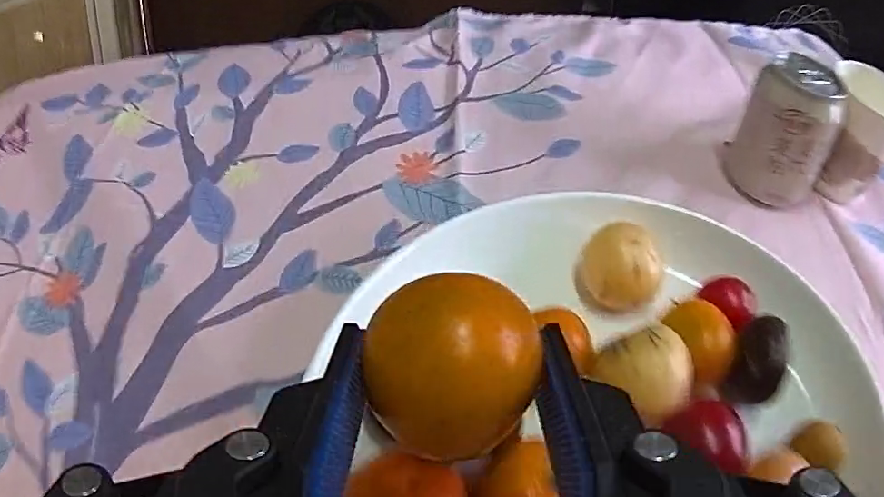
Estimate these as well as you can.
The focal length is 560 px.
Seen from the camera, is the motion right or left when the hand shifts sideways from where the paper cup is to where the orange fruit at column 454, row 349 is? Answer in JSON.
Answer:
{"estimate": "left"}
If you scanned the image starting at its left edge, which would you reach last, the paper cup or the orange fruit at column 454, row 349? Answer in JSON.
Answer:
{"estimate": "the paper cup"}
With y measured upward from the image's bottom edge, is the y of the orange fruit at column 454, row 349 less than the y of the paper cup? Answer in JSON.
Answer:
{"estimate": "yes"}
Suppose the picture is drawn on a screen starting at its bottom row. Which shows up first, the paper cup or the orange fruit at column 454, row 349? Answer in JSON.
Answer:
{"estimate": "the orange fruit"}
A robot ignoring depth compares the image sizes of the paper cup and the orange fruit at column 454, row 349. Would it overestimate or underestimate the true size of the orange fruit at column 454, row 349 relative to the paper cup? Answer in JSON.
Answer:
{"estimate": "overestimate"}
